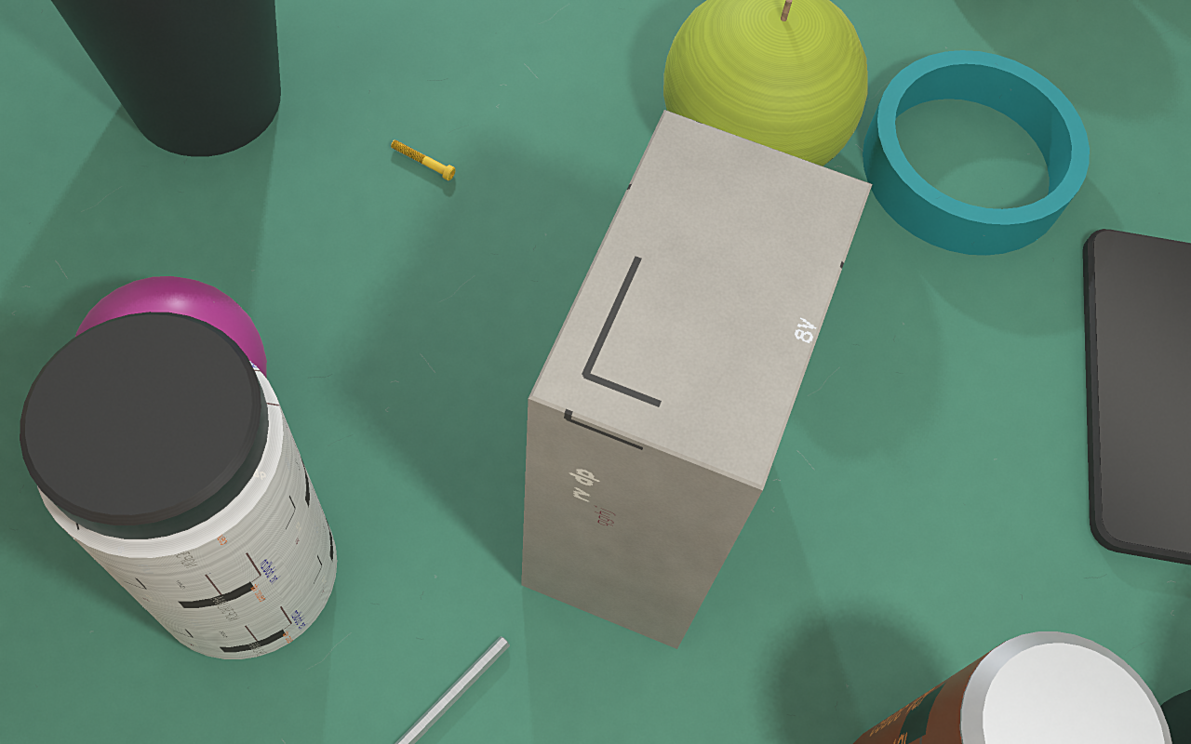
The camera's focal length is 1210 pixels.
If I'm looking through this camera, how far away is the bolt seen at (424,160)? 51.3 centimeters.
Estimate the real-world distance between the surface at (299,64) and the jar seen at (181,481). 28.9 centimeters.
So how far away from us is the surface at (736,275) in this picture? 31.2 centimeters.
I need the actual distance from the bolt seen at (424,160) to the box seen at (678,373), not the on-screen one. 25.0 centimeters.
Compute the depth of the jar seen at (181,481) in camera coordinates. 30.0 centimeters.
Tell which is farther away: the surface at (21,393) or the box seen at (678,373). The surface at (21,393).
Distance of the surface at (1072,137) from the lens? 51.6 centimeters.
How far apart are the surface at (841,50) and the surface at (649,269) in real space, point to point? 20.3 centimeters.
